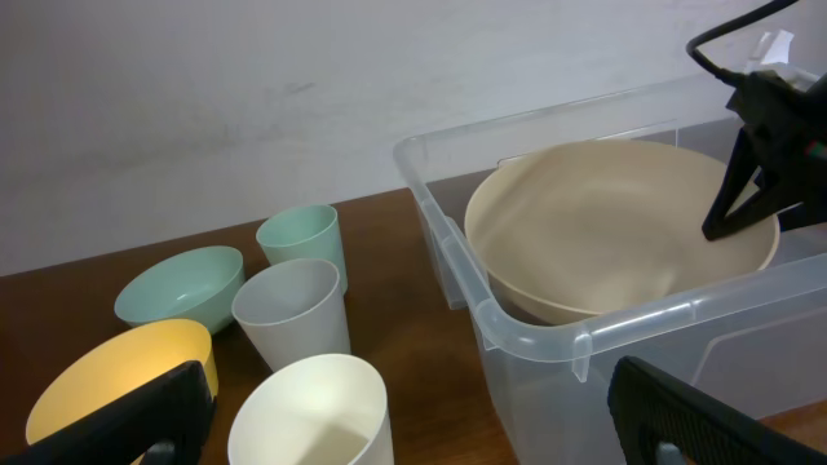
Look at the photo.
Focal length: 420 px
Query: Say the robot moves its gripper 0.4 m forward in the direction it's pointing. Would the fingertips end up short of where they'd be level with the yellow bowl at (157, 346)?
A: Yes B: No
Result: B
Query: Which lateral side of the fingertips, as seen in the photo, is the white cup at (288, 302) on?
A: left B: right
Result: A
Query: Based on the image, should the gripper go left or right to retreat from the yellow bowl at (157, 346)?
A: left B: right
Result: B
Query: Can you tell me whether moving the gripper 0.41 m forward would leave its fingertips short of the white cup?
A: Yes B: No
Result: B
